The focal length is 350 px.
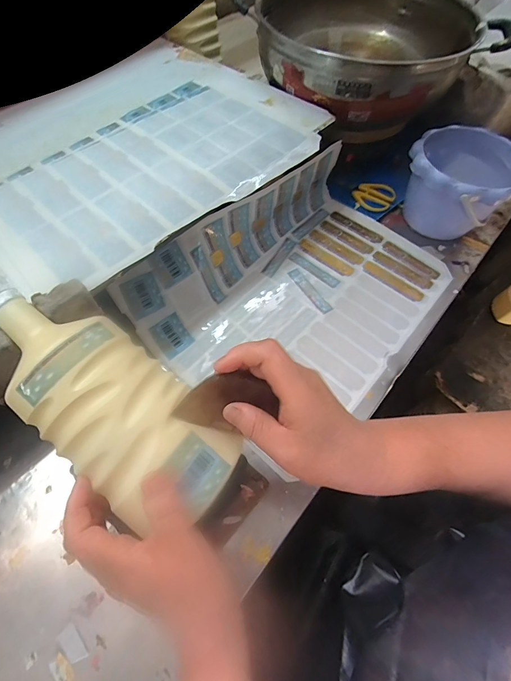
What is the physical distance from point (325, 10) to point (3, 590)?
3.063ft

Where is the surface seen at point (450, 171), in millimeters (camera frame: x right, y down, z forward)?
(323, -283, 579)

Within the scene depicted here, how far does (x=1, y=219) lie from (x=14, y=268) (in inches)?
3.14

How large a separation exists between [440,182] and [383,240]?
4.36 inches

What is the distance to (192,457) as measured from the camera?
0.264 m

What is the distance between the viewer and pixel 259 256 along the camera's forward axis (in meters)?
0.517

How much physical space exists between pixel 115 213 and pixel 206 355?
0.198 m

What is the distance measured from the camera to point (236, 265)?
0.492m

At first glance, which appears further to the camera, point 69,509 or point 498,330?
point 498,330

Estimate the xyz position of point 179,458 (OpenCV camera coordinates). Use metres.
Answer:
(-0.058, 0.088, 0.260)

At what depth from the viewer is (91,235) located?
1.182 feet

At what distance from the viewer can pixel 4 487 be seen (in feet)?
1.188

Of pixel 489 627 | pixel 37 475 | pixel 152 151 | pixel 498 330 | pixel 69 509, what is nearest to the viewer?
pixel 489 627

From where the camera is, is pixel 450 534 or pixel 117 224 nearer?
pixel 450 534

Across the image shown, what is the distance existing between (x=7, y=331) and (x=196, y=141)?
1.083ft

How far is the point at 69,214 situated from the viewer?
14.73 inches

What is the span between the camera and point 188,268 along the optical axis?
435 mm

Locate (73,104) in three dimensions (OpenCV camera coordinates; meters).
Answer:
(-0.269, -0.348, 0.482)

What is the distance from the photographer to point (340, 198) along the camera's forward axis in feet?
1.905

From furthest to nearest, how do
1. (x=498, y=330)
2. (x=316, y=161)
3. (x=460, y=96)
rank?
(x=498, y=330), (x=460, y=96), (x=316, y=161)

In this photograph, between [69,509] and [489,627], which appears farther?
[69,509]

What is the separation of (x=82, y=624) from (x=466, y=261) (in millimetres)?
648

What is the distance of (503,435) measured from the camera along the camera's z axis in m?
0.286
